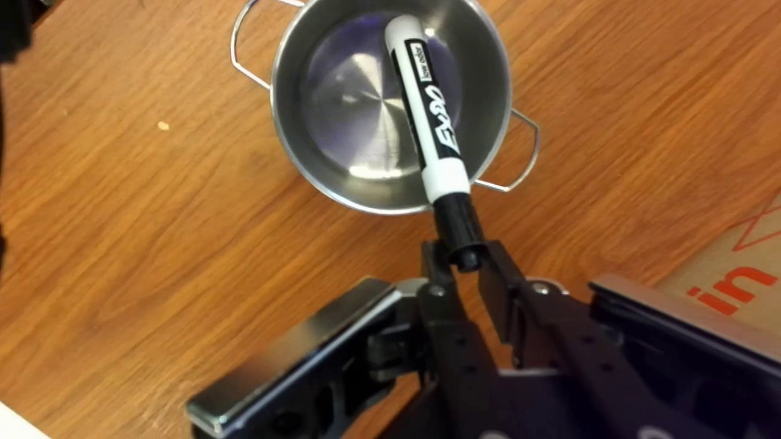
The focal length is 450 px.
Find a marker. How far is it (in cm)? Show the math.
Pixel: (443, 169)
Edge pixels: (417, 148), (456, 138)
Size in pixels = √((456 − 417)² + (148 − 138)²) = 40 px
Actual size ≈ 1.6 cm
Depth = focal length × actual size / size in pixels = 450 × 1.6 / 40 = 18.0 cm
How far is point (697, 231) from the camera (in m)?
0.269
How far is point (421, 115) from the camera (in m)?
0.181
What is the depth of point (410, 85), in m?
0.186
